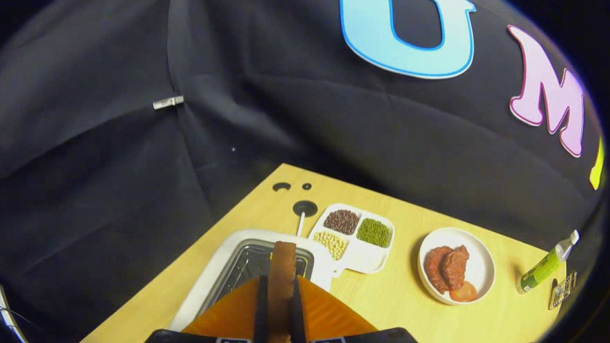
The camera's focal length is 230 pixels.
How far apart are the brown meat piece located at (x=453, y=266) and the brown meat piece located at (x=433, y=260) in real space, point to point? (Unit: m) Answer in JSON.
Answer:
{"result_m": 0.047}
